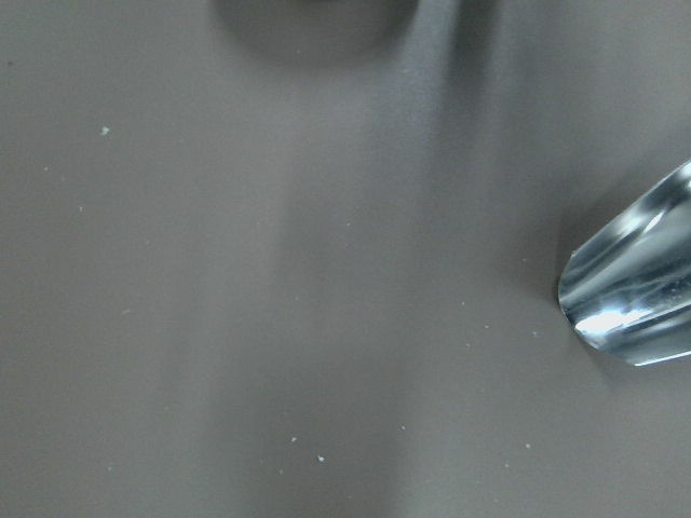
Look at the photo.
[request] what is distance between the surface at (515, 91) and the surface at (321, 227)
[reply] 14 cm
[request] If I'm looking through this camera, how far away is the surface at (407, 145)?
[reply] 30 cm
[request] At which pixel can you see the table, and how far away, in centimeters?
[reply] (217, 325), 31 cm
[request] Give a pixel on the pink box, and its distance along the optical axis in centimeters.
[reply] Not in frame
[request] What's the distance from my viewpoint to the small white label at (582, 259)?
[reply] Not found
